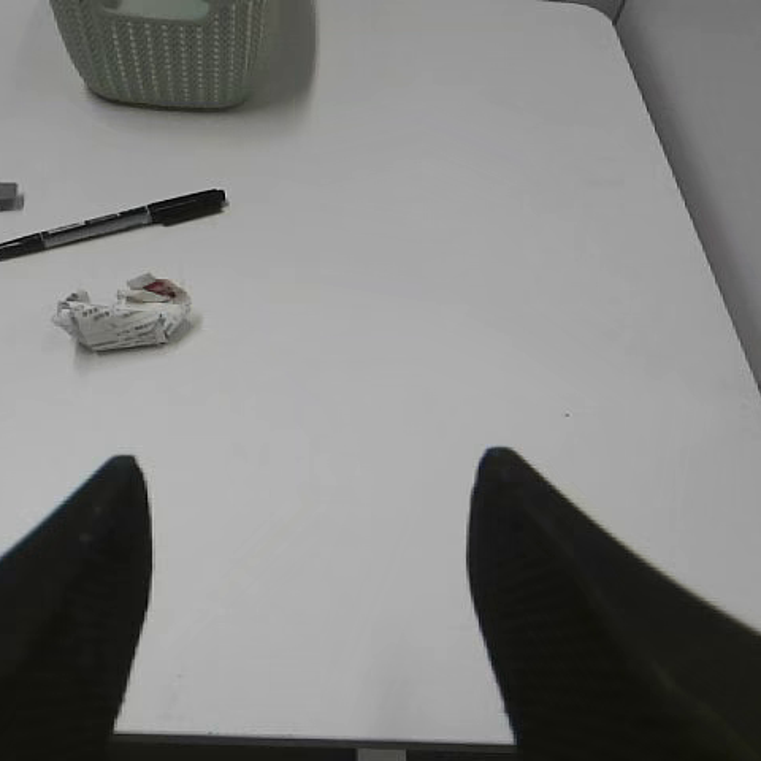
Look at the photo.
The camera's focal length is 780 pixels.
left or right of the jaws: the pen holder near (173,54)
left
